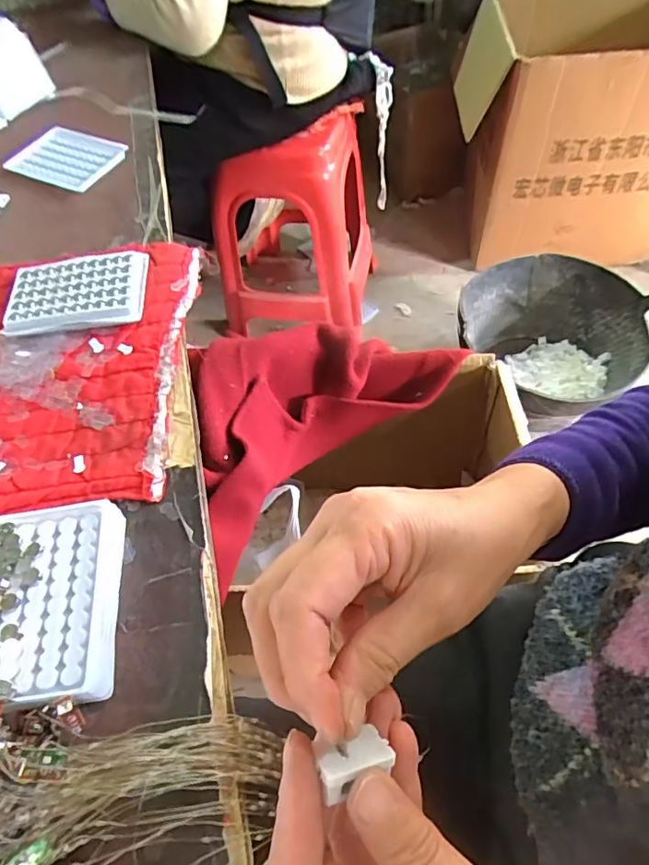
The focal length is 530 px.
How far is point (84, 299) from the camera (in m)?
0.508
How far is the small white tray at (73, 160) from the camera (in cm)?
65.6
